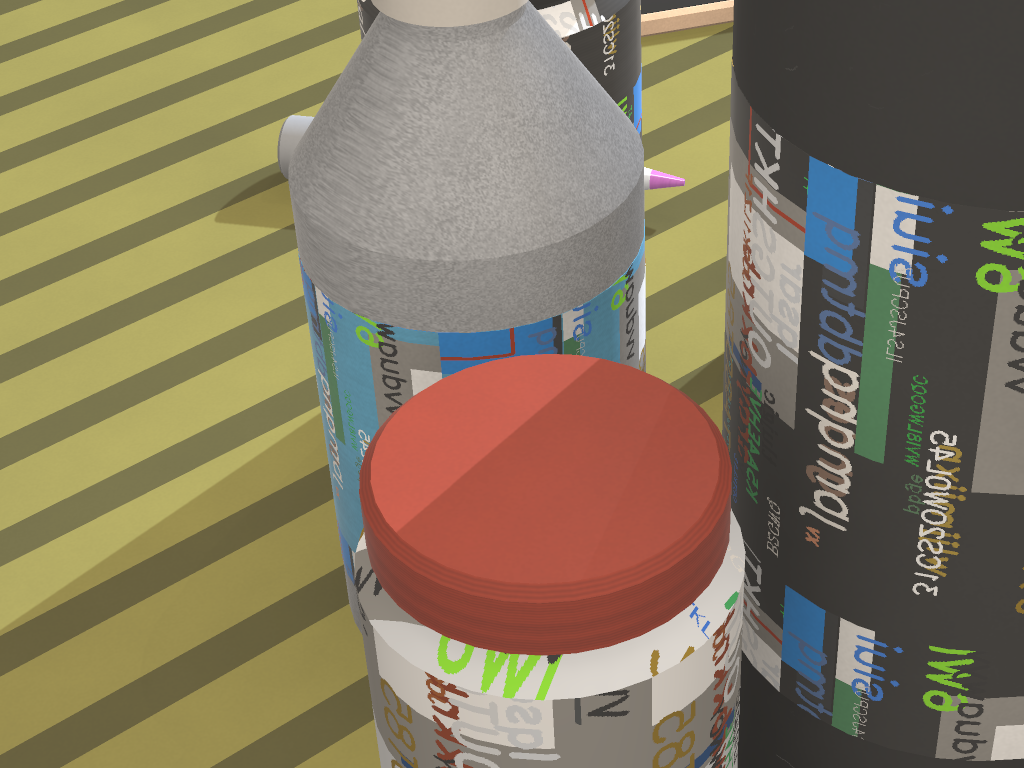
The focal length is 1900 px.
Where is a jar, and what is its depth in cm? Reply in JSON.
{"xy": [551, 573], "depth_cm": 27.9}
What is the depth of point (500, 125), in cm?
33.5
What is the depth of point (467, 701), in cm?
29.1
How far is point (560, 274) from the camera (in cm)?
34.4
